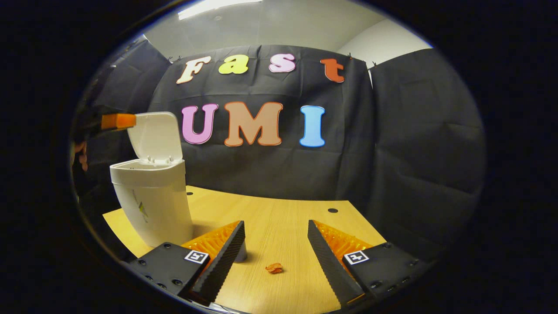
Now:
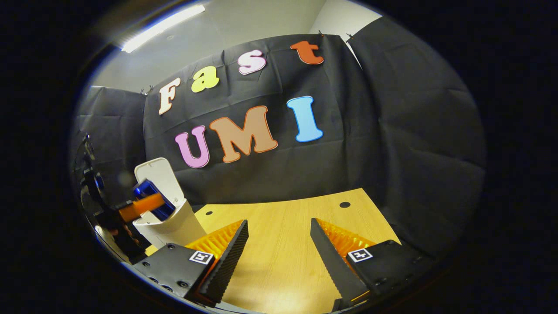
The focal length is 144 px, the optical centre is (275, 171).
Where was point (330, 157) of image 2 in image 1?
[325, 166]
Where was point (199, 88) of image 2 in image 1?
[226, 71]
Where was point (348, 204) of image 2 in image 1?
[336, 211]
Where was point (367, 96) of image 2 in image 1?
[372, 121]
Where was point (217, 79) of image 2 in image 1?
[246, 68]
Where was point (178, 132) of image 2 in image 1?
[188, 104]
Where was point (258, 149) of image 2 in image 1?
[261, 141]
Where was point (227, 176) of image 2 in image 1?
[221, 160]
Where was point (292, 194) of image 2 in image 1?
[279, 193]
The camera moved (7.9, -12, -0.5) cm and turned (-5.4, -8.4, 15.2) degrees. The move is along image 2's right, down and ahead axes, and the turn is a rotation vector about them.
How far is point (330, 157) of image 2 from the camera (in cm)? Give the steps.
Same point in image 1: (325, 166)
Lens distortion: small
Without the rotation = (325, 166) rotated by (5.4, 8.4, -15.2) degrees = (345, 135)
Parallax in y = 135 - 157 = -22 px
Pixels from centre = 135 - 171 = -36 px
Depth = (focal length * move down - pixels from centre * move ahead) / parallax = (144 * (-12) - (-36) * (-0.5)) / (-22) = (-1728 - 18) / (-22) = -1746 / (-22) = 79.4 cm
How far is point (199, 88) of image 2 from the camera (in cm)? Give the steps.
Same point in image 1: (226, 71)
Lens distortion: too large to triangulate
Depth by eye: about 76.3 cm
